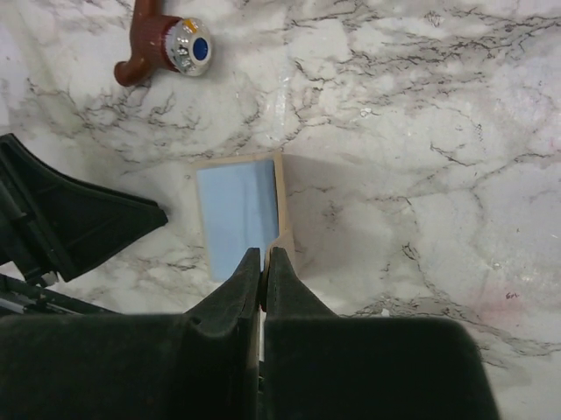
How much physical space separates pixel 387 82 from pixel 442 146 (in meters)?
0.056

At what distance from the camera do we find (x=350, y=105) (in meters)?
0.239

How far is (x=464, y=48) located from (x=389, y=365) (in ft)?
0.780

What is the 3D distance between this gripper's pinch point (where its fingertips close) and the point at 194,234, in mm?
167

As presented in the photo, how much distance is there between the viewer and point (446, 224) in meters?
0.232

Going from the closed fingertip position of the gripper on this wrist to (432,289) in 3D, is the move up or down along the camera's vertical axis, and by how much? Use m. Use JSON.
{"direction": "down", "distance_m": 0.035}

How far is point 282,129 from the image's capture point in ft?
0.848

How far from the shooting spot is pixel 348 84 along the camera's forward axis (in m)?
0.237

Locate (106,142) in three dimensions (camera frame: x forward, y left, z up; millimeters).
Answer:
(316, 163, 64)

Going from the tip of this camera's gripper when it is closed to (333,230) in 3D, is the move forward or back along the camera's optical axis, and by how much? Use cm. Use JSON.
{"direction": "forward", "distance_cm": 10.9}

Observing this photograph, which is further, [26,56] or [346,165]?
[26,56]

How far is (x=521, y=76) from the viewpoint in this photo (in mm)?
204

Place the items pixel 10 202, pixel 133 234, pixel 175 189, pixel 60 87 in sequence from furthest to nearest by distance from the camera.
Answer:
pixel 60 87
pixel 175 189
pixel 133 234
pixel 10 202

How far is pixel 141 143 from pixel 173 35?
0.341 feet

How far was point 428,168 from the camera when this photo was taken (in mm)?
230

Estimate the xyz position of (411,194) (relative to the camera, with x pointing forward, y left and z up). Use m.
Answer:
(0.236, -0.088, 0.012)

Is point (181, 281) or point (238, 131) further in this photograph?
point (181, 281)

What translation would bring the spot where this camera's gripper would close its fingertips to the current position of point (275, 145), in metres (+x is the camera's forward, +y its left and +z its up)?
(0.113, -0.001, 0.070)

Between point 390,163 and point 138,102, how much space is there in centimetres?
21.7

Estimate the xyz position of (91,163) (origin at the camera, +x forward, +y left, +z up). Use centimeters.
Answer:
(32.6, 18.2, 4.6)

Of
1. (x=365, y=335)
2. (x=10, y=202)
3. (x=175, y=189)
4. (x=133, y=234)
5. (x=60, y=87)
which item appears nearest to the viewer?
(x=365, y=335)

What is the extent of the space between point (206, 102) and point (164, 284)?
0.170m

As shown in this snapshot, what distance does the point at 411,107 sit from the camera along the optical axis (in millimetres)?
227

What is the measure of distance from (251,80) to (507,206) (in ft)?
0.648

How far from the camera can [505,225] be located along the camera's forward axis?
0.721ft

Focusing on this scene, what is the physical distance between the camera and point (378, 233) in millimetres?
248
